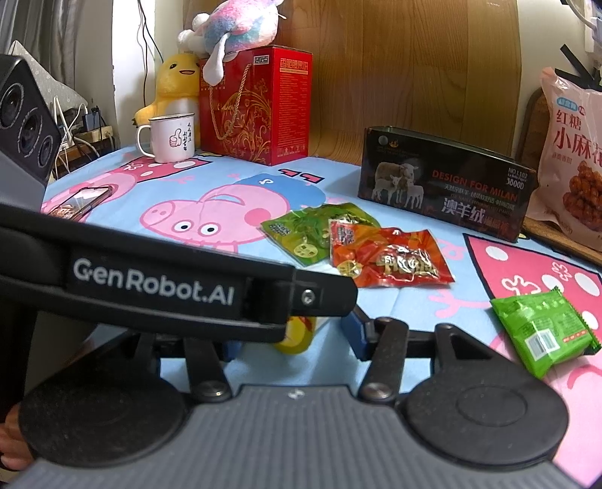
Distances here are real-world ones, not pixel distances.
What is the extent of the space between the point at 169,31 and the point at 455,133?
75.3cm

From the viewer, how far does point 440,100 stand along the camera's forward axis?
35.5 cm

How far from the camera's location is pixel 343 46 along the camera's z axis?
394 mm

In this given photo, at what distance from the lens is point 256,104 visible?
0.401 meters

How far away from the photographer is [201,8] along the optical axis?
0.477 meters

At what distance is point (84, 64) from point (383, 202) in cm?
98.8

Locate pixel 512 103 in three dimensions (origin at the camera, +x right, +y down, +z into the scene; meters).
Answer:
(0.330, -0.209, 0.287)

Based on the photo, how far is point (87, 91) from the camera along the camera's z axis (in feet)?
2.046

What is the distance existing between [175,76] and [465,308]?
0.576 metres

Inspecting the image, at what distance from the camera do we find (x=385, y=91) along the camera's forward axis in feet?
1.304

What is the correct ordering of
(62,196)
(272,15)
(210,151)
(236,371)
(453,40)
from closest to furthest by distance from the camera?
(236,371)
(453,40)
(62,196)
(272,15)
(210,151)

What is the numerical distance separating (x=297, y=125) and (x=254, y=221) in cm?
25.6

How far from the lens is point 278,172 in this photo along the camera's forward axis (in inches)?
15.46

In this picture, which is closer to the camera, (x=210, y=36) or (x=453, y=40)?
(x=453, y=40)

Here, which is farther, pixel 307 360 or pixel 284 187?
pixel 284 187

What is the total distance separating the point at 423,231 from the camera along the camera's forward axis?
22.7 cm

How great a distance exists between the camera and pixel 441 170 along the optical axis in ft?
0.836

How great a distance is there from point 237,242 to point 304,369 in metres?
0.130

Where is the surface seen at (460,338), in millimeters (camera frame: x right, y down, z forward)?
(55, 32, 76)

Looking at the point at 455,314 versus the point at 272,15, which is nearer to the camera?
the point at 455,314

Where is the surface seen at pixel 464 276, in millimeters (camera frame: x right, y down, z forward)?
(135, 27, 190)

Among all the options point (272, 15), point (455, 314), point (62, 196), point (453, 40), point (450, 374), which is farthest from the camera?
point (272, 15)

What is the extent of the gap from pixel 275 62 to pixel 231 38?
0.338 ft
